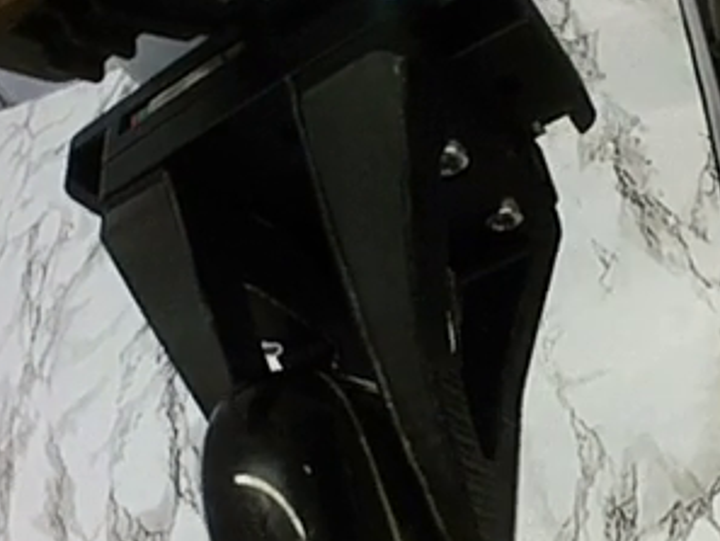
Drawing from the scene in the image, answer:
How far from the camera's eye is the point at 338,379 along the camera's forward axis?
0.12 m

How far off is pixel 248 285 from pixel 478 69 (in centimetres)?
5.7

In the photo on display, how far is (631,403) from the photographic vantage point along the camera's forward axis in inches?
14.15

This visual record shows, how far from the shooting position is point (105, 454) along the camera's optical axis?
48.6 cm

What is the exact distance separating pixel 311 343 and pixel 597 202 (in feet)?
1.01

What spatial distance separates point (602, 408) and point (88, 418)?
1.058ft

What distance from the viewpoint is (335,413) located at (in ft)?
0.37

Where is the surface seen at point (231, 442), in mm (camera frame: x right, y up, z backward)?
(-18, -23, -108)

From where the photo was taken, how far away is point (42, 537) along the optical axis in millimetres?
473

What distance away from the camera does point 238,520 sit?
0.10 metres

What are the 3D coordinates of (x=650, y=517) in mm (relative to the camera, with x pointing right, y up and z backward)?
(121, -109, -327)

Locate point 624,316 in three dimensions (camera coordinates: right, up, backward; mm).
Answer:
(128, -24, -384)

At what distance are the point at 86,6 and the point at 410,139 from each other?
0.171 ft

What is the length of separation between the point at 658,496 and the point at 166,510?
26.5 centimetres

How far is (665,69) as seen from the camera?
45.6cm

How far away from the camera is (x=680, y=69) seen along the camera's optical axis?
451 millimetres

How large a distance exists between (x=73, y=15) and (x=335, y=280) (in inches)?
3.06

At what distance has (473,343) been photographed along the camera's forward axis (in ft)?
0.47

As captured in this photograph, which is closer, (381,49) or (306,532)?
(306,532)

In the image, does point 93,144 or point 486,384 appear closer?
point 486,384

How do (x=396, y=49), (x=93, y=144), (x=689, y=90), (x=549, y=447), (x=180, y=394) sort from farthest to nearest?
(x=180, y=394), (x=689, y=90), (x=549, y=447), (x=93, y=144), (x=396, y=49)

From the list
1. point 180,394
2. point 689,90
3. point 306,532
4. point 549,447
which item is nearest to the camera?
point 306,532

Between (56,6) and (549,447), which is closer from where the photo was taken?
(56,6)
